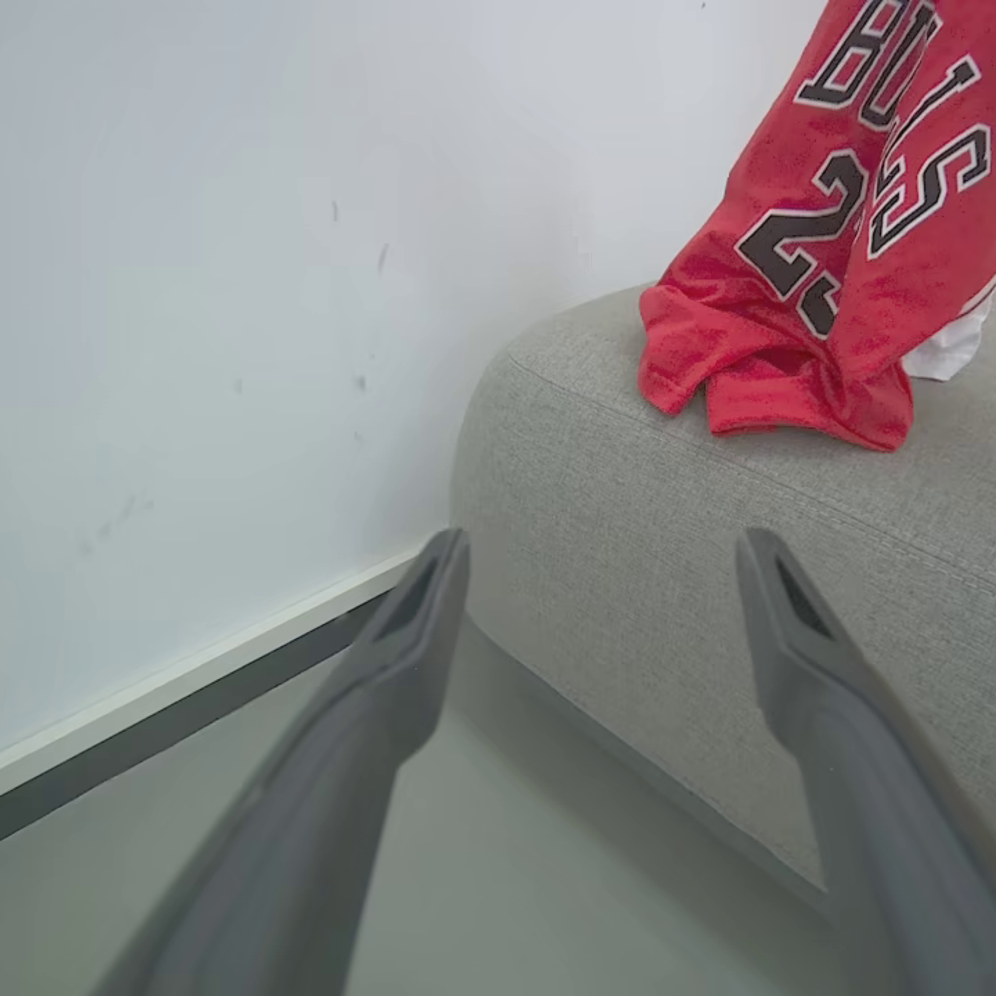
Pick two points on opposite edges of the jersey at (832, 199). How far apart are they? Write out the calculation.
Actual size ≈ 13.8 cm
Endpoints: (746, 149), (989, 290)
Apparent size = √((989 − 746)² + (290 − 149)²) = 281 px
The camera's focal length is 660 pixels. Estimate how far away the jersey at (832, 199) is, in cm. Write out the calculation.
Distance from the camera = focal length × actual size ÷ apparent size = 660 × 13.8 ÷ 281 = 32.4 cm
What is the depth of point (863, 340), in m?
0.307
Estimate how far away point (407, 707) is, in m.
0.083
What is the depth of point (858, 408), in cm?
31.4
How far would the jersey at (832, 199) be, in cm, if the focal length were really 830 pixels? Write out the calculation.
Distance from the camera = focal length × actual size ÷ apparent size = 830 × 13.8 ÷ 281 = 40.8 cm
